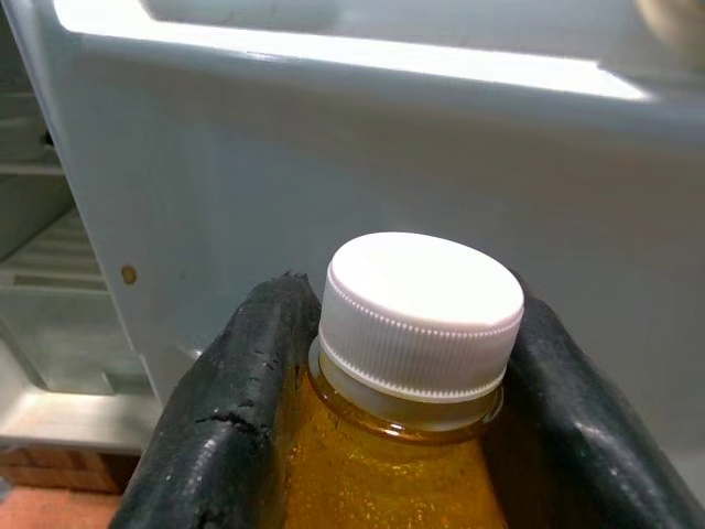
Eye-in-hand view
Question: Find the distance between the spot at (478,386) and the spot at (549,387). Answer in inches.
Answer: 0.4 in or so.

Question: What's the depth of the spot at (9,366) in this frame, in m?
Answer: Estimated at 0.696 m.

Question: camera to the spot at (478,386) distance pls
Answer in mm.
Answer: Approximately 62 mm.

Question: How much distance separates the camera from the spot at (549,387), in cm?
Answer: Roughly 6.1 cm.

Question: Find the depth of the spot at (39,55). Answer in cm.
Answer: 21.5 cm or so.

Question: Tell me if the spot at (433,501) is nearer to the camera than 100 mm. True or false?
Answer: true

